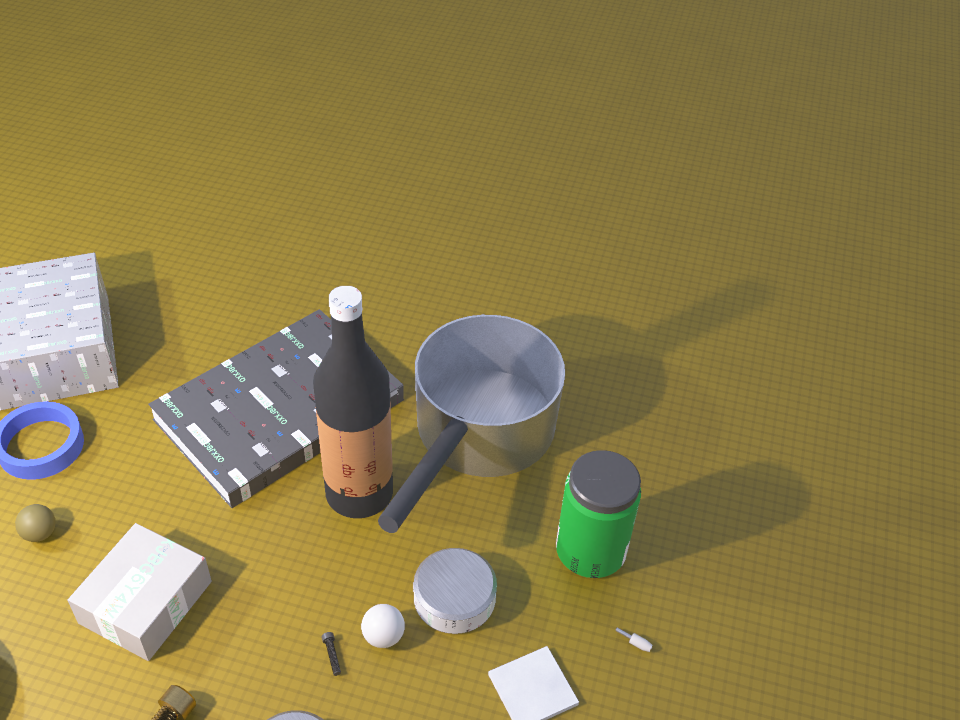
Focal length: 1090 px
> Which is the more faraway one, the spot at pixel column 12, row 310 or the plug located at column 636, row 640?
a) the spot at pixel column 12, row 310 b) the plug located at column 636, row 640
a)
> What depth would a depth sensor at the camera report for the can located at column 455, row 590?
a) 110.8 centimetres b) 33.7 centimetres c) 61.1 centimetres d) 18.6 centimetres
a)
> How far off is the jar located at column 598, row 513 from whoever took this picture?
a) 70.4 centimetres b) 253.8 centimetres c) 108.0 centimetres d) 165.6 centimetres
c)
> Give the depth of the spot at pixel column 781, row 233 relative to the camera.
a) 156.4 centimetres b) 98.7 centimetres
a)
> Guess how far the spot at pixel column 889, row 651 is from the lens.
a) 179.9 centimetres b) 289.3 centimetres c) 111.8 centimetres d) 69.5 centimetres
c)
